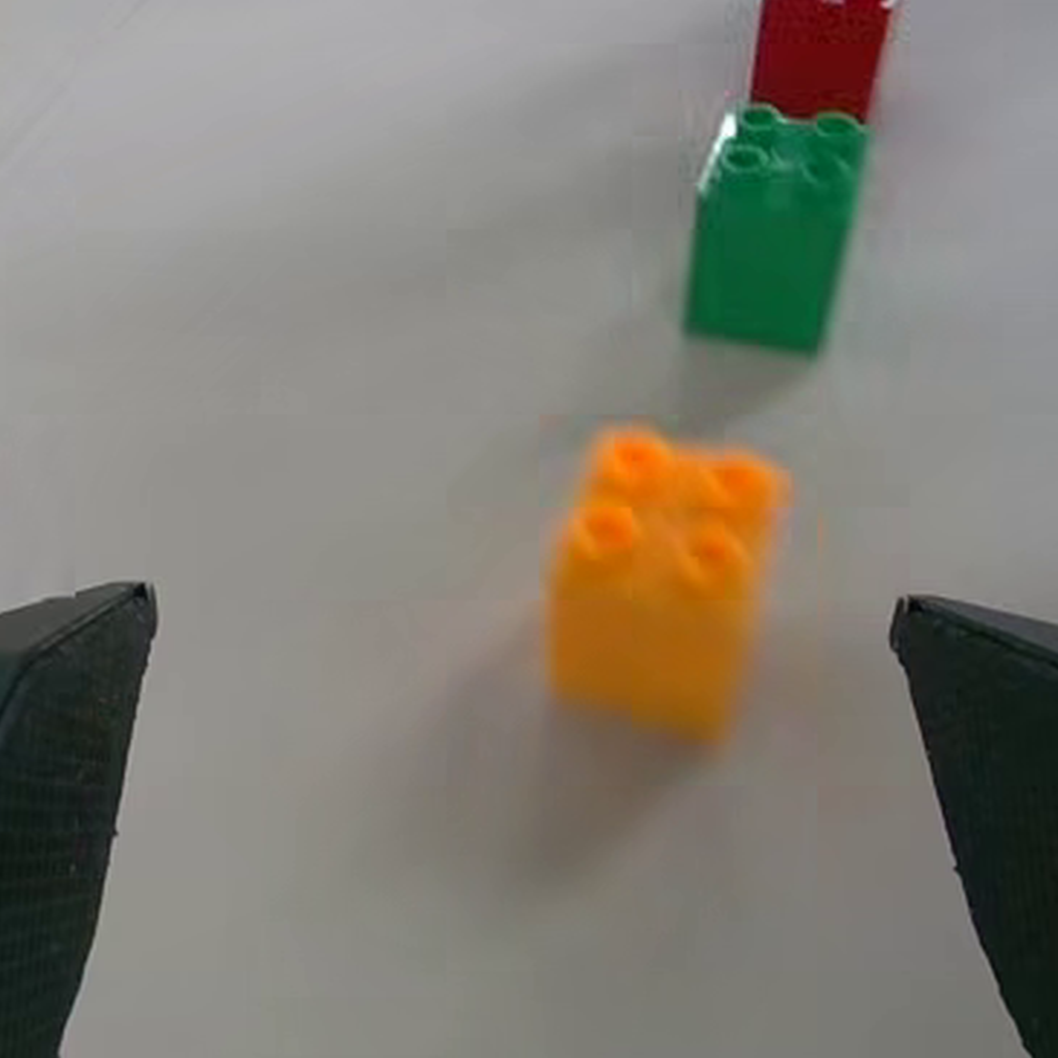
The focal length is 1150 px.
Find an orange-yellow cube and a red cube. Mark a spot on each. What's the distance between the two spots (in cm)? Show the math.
Orange-yellow cube: at (665, 578), depth: about 16.9 cm
Red cube: at (830, 18), depth: about 25.9 cm
Offset in the image plane: about 13.7 cm
Depth offset = 25.9 - 16.9 = 9.0 cm
Straight-line distance = sqrt(offset in the image plane^2 + depth offset^2) = sqrt(13.7^2 + 9.0^2) = 16.4 cm
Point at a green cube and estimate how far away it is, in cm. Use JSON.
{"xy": [775, 218], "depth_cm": 22.2}
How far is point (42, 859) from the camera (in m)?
0.074
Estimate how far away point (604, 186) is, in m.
0.290
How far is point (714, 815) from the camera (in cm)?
18.2
